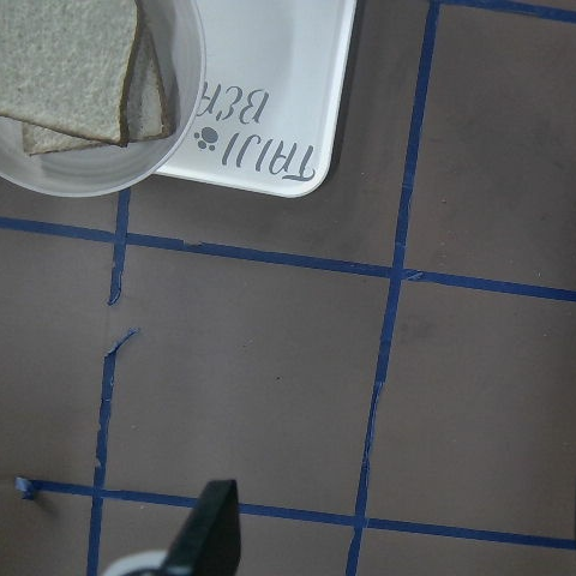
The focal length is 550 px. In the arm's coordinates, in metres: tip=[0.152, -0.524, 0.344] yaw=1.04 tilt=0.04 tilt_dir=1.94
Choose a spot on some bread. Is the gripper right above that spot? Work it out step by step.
Bread: at (54, 59)
Where the gripper would land: (368, 327)
Error right in the image ≈ -0.199 m
Error up in the image ≈ 0.194 m
Image right, in the arm's axes = (cos(yaw), sin(yaw)) = (cos(1.04), sin(1.04)) = (0.506, 0.862)
Image up, in the arm's axes = (-sin(yaw), cos(yaw)) = (-0.862, 0.506)
Move = error right × image right + error up × image up = -0.199 × (0.506, 0.862) + 0.194 × (-0.862, 0.506) = (-0.268, -0.073) m
Goal = tip + move = (0.152, -0.524) + (-0.268, -0.073) = (-0.116, -0.597) m
Length of the move = √((-0.268)² + (-0.073)²) = 0.278 m
Lined up (within 0.02 m)? 0.278 ≥ 0.02, so no
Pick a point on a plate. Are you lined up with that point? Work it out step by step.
Plate: at (100, 171)
Where the gripper would land: (368, 327)
Error right in the image ≈ -0.189 m
Error up in the image ≈ 0.129 m
Image right, in the arm's axes = (cos(yaw), sin(yaw)) = (cos(1.04), sin(1.04)) = (0.506, 0.862)
Image up, in the arm's axes = (-sin(yaw), cos(yaw)) = (-0.862, 0.506)
Move = error right × image right + error up × image up = -0.189 × (0.506, 0.862) + 0.129 × (-0.862, 0.506) = (-0.207, -0.098) m
Goal = tip + move = (0.152, -0.524) + (-0.207, -0.098) = (-0.055, -0.622) m
Length of the move = √((-0.207)² + (-0.098)²) = 0.229 m
Lined up (within 0.02 m)? 0.229 ≥ 0.02, so no
